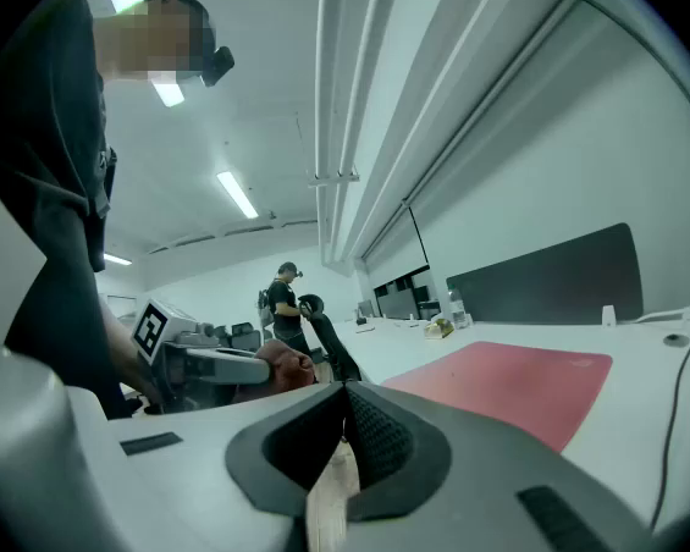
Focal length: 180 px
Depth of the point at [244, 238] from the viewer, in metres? 3.38 m
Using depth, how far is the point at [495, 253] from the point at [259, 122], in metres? 2.23 m
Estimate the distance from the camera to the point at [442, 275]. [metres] 1.28 m
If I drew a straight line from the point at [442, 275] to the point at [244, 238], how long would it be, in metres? 3.49 m
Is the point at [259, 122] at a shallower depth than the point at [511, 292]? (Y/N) N
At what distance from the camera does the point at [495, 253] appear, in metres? 0.83 m
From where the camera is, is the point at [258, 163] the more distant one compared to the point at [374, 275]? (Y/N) N
